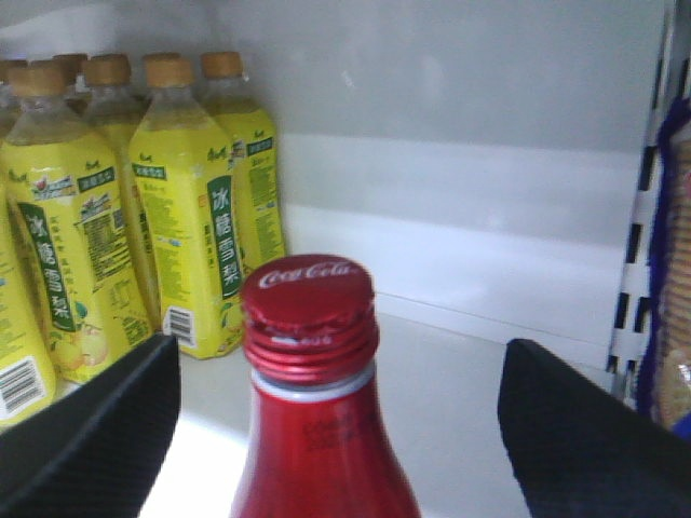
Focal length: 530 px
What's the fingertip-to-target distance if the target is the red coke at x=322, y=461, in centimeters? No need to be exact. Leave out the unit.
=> 2
